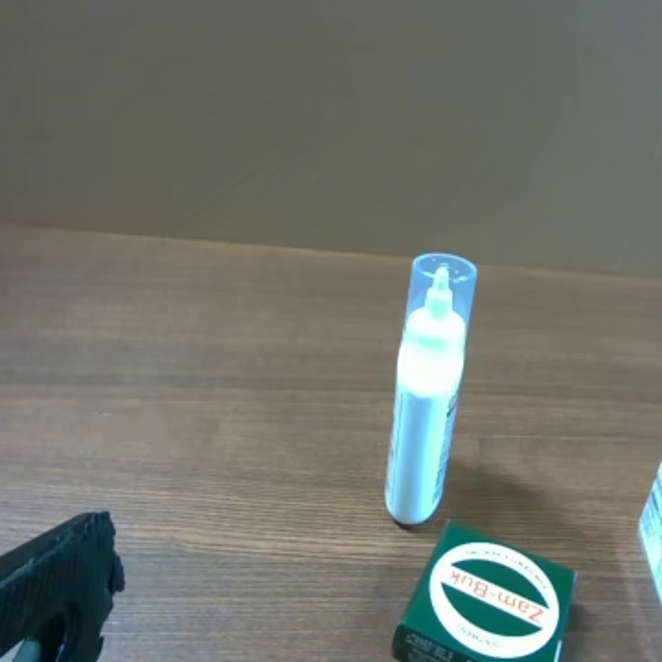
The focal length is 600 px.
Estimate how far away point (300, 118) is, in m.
0.56
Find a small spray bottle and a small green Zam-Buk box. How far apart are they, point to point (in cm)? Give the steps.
Small spray bottle: at (440, 293), depth ≈ 27.1 cm
Small green Zam-Buk box: at (490, 604), depth ≈ 25.4 cm
Gap across the image ≈ 13.5 cm
Depth gap = 27.1 − 25.4 = 1.7 cm
Total distance = √(gap across the image² + depth gap²) = √(13.5² + 1.7²) = 13.6 cm
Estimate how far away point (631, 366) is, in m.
0.49
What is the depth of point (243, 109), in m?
0.56
